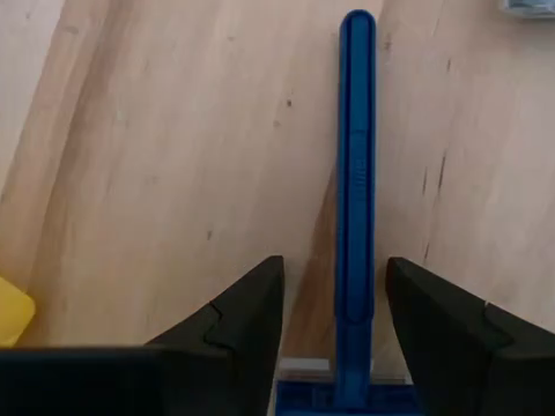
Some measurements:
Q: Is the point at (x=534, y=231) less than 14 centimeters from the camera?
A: yes
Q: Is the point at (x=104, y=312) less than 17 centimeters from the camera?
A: yes
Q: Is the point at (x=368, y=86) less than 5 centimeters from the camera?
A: no
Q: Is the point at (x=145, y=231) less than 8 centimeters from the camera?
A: no
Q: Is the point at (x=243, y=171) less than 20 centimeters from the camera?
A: yes
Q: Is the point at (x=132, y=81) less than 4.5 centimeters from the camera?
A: no
